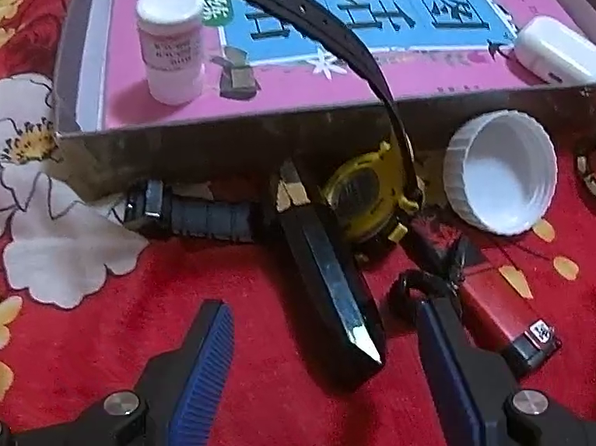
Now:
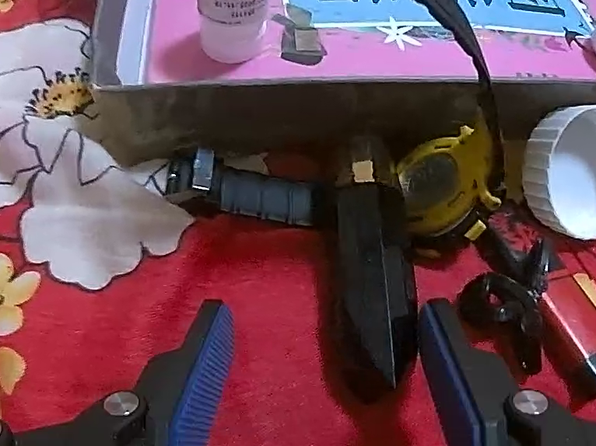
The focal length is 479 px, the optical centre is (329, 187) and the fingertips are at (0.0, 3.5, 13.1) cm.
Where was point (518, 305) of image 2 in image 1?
[445, 298]
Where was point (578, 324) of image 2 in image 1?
[502, 311]
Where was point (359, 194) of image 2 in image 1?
[298, 211]
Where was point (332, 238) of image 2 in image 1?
[281, 250]
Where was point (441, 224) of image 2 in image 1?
[365, 230]
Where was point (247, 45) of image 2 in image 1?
[188, 87]
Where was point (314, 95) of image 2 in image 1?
[249, 127]
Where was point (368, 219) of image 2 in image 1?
[311, 231]
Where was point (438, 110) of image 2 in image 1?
[362, 130]
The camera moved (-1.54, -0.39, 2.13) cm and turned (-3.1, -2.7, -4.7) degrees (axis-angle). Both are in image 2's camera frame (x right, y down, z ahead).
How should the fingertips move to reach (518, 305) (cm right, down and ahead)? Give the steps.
Same point in image 1: (445, 298)
Lens distortion: too large to triangulate
Depth ≈ 12.9 cm
Right of the camera ≈ 5.5 cm
Down from the camera ≈ 3.5 cm
Offset = (right, down, depth) - fingertips = (5.5, 3.5, 12.9) - (0.0, 3.5, 13.1) = (5.5, 0.0, -0.2) cm
Between the fingers? no
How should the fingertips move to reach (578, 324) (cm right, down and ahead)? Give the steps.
Same point in image 1: (502, 311)
Lens distortion: too large to triangulate
Depth ≈ 13.4 cm
Right of the camera ≈ 8.0 cm
Down from the camera ≈ 4.4 cm
Offset = (right, down, depth) - fingertips = (8.0, 4.4, 13.4) - (0.0, 3.5, 13.1) = (8.0, 0.9, 0.3) cm
Between the fingers? no
